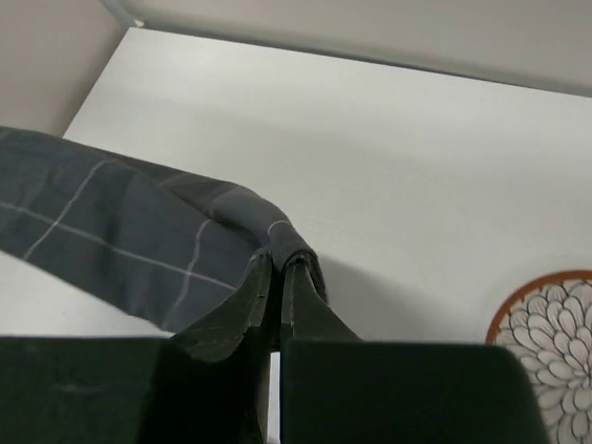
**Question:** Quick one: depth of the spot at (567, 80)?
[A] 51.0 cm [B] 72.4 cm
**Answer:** [A]

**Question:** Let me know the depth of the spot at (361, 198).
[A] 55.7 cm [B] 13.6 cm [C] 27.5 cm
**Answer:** [A]

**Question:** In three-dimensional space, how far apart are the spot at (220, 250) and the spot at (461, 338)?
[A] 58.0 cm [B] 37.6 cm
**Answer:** [B]

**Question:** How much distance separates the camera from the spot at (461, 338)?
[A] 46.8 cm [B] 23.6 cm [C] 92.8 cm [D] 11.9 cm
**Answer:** [A]

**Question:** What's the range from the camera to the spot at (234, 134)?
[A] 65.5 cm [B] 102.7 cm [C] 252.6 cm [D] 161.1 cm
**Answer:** [A]

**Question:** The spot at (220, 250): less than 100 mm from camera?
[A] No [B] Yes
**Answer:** [A]

